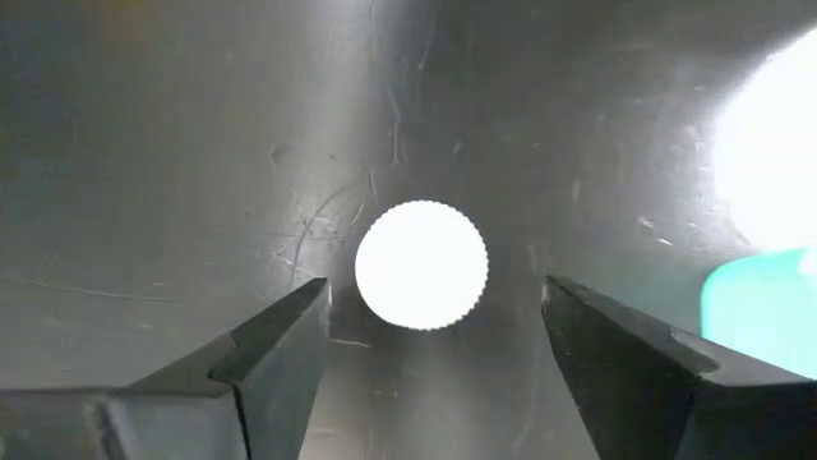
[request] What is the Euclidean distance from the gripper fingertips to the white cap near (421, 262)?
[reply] 1.3 centimetres, roughly.
